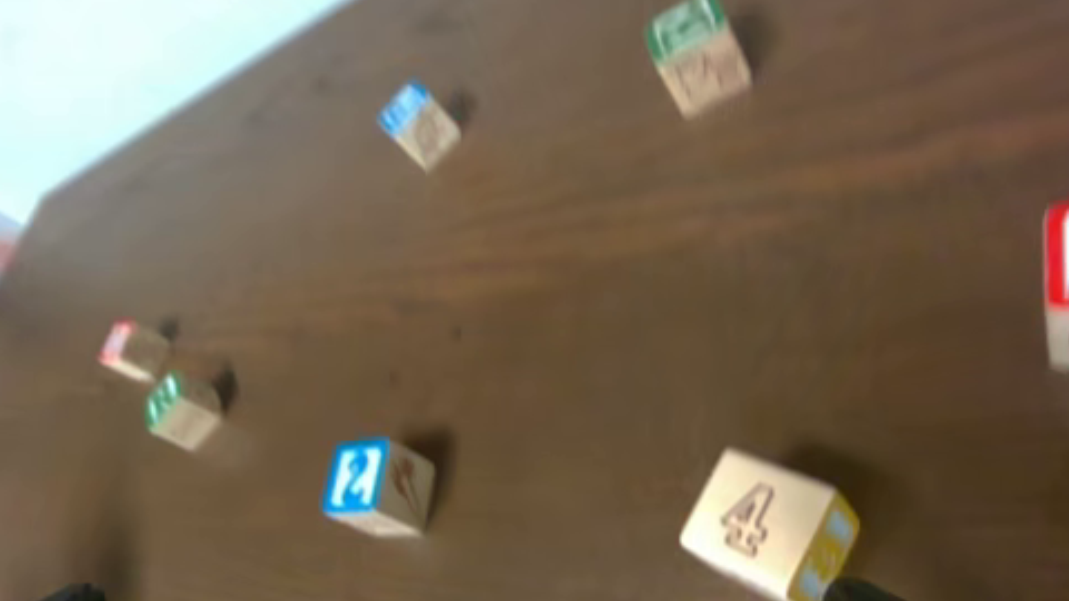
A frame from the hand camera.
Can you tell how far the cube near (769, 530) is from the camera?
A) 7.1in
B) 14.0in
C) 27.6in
A)

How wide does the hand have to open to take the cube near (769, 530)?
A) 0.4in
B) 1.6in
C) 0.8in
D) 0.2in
B)

